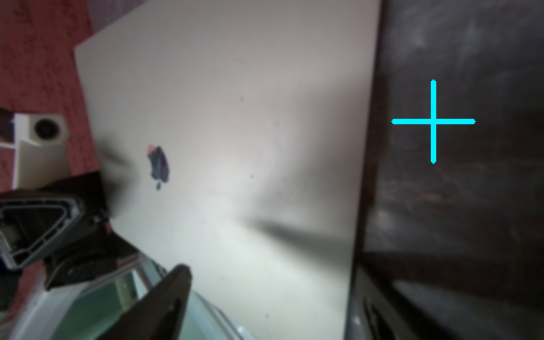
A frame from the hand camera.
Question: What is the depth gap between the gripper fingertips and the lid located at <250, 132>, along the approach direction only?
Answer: The lid located at <250, 132> is 33 millimeters ahead.

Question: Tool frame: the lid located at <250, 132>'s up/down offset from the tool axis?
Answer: The lid located at <250, 132> is 58 millimeters up.

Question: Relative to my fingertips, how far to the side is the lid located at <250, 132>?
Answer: 10 millimeters to the left or so.

